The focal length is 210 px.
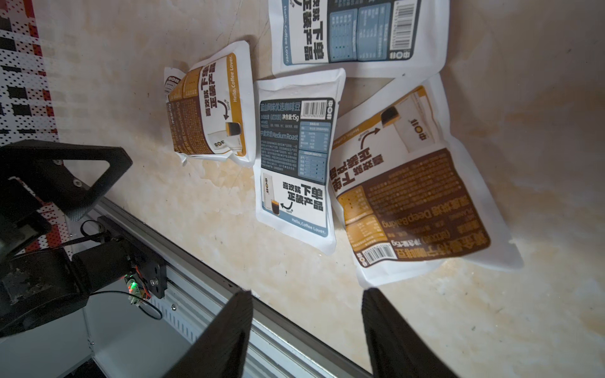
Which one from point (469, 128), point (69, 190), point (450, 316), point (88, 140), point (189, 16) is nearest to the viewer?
point (469, 128)

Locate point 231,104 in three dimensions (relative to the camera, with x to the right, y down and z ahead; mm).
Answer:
(-64, -66, 186)

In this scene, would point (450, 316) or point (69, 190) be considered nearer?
point (450, 316)

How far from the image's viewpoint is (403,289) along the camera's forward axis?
168 millimetres

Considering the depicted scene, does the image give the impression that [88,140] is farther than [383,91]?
Yes

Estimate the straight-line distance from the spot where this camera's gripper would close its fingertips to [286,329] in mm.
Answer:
175

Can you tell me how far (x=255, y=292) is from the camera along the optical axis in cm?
25.1

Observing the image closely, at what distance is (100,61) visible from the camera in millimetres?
310

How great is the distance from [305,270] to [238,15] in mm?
228

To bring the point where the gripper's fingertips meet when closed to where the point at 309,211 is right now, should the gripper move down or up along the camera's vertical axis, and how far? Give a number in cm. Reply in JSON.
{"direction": "up", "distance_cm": 3.1}

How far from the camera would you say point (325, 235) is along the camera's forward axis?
173 millimetres

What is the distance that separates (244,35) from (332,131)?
0.408ft

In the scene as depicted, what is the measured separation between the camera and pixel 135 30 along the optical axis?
0.846 feet

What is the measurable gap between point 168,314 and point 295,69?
0.415 metres

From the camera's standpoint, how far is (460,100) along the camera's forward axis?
127mm

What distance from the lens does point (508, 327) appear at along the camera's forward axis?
0.458ft

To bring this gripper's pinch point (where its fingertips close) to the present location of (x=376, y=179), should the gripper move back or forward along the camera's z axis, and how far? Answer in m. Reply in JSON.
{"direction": "forward", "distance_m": 0.042}

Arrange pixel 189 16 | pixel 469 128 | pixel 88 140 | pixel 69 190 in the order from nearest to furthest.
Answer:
pixel 469 128
pixel 69 190
pixel 189 16
pixel 88 140

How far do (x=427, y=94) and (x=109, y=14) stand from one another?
1.293 feet

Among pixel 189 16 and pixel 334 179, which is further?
pixel 189 16

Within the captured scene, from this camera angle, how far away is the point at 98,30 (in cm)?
29.6

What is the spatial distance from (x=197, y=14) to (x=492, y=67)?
0.250 metres

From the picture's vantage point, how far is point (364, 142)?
0.471ft

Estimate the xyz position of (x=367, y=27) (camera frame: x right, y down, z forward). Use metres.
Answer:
(0.038, -0.090, 0.129)

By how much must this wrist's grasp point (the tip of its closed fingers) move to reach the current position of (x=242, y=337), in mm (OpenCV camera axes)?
(-26, 7, -10)

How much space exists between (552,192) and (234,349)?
17.6 centimetres

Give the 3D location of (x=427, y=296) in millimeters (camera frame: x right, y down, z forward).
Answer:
(93, 78, 160)
